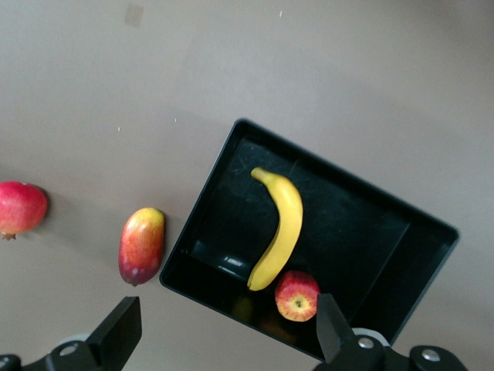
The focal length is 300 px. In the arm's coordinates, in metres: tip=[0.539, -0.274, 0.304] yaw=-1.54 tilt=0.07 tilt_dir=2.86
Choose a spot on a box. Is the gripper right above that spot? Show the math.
Box: at (363, 233)
Going straight down, the gripper lands at: (247, 197)
Error right in the picture: about 0.184 m
Error up in the picture: about -0.061 m
Picture right, in the arm's axes = (cos(yaw), sin(yaw)) = (cos(-1.54), sin(-1.54)) = (0.031, -1.000)
Picture up, in the arm's axes = (-sin(yaw), cos(yaw)) = (1.000, 0.031)
Move = error right * picture right + error up * picture up = 0.184 * (0.031, -1.000) + (-0.061) * (1.000, 0.031) = (-0.055, -0.186) m
Goal = tip + move = (0.539, -0.274) + (-0.055, -0.186) = (0.484, -0.460) m
Length of the move = sqrt((-0.055)^2 + (-0.186)^2) = 0.194 m
Lined up (within 0.02 m)? 0.194 >= 0.02, so no
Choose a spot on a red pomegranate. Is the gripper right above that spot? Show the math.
Red pomegranate: at (19, 207)
Going straight down, the gripper lands at: (247, 197)
Error right in the picture: about -0.322 m
Error up in the picture: about 0.000 m
Picture right, in the arm's axes = (cos(yaw), sin(yaw)) = (cos(-1.54), sin(-1.54)) = (0.031, -1.000)
Picture up, in the arm's axes = (-sin(yaw), cos(yaw)) = (1.000, 0.031)
Move = error right * picture right + error up * picture up = -0.322 * (0.031, -1.000) + 0.000 * (1.000, 0.031) = (-0.010, 0.322) m
Goal = tip + move = (0.539, -0.274) + (-0.010, 0.322) = (0.529, 0.048) m
Length of the move = sqrt((-0.010)^2 + 0.322^2) = 0.322 m
Lined up (within 0.02 m)? 0.322 >= 0.02, so no
